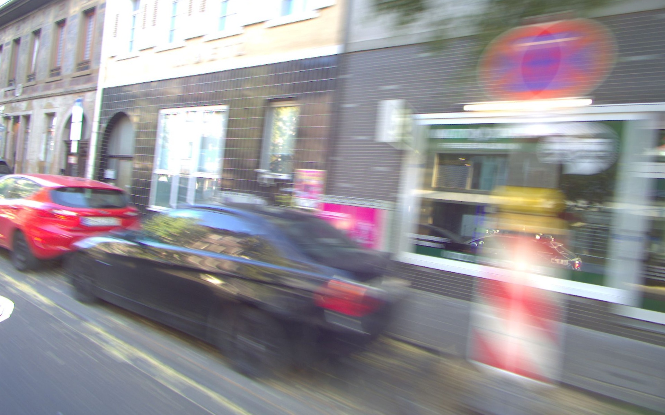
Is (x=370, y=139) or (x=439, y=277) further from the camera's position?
(x=370, y=139)

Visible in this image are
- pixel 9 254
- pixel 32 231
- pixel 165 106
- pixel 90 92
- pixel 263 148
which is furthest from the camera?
pixel 90 92

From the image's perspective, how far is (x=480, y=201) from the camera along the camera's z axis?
1040cm

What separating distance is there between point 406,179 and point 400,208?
1.75 feet

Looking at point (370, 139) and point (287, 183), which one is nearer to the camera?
point (370, 139)

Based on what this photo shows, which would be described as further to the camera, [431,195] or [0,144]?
[0,144]

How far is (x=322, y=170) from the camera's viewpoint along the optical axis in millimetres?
7357

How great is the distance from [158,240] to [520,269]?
380cm

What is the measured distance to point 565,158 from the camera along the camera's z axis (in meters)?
5.23

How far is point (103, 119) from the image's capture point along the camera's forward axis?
12.2 metres

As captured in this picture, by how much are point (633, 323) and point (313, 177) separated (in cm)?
587

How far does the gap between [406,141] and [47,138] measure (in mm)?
16521

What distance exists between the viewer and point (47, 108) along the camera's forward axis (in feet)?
48.2

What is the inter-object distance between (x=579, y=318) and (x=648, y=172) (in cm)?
233

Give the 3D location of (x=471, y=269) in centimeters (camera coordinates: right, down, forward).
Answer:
(233, 86, 580)

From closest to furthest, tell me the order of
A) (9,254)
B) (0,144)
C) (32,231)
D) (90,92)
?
(32,231)
(9,254)
(90,92)
(0,144)

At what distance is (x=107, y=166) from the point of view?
41.2ft

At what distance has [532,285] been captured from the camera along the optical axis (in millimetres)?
2302

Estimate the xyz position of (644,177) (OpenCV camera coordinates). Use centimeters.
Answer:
(461, -57, 508)

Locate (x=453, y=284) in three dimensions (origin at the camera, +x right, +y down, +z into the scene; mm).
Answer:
(2064, 1122, 5925)

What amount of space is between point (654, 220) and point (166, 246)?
10.7 meters

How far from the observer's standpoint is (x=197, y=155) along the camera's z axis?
31.5 ft

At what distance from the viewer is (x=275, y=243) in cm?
291
